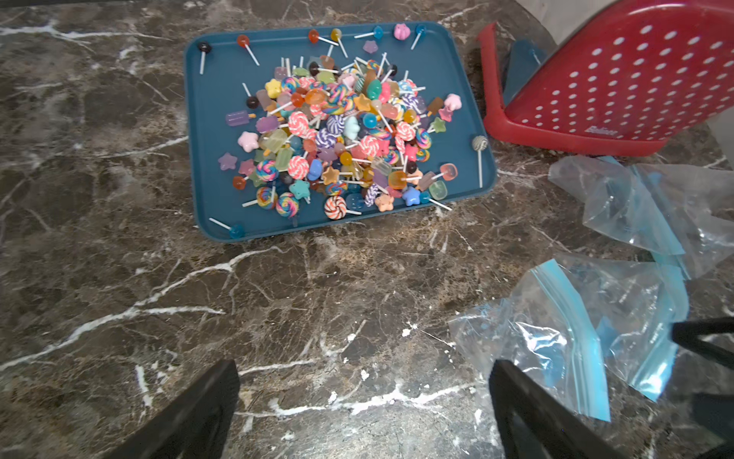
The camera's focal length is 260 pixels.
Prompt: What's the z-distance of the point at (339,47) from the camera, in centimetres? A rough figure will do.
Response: The camera is 37 cm from the point at (339,47).

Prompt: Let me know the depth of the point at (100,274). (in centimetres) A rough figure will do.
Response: About 27 cm from the camera.

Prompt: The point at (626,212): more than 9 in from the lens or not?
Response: yes

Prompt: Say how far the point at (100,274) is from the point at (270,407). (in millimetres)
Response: Estimated: 222 mm.

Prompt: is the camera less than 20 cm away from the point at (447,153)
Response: no

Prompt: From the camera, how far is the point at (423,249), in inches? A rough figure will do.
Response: The depth is 13 in.

